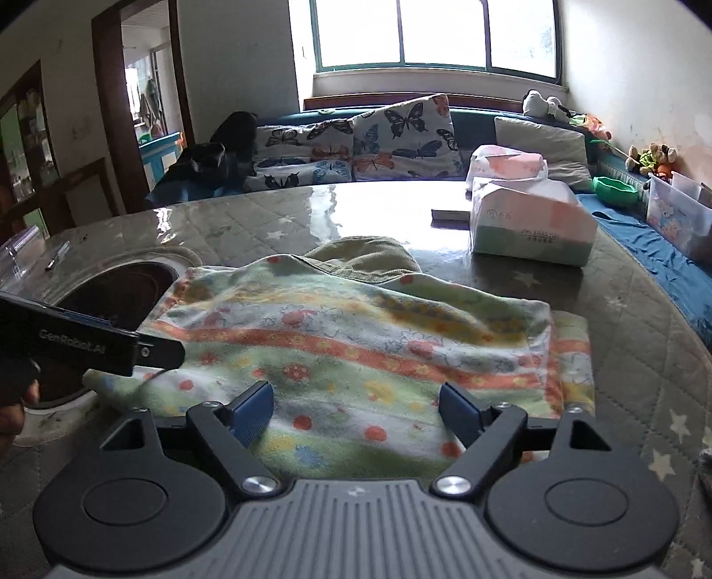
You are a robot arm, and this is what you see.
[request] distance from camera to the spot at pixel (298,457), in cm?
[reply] Around 13.2 cm.
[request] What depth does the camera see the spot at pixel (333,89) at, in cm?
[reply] Around 212.2 cm.
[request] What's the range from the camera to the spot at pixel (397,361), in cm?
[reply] Around 17.5 cm.
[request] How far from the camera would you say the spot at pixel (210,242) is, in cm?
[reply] Around 37.0 cm.
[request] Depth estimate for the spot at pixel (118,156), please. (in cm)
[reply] Around 191.4 cm.
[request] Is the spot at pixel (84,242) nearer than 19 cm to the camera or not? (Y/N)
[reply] N.
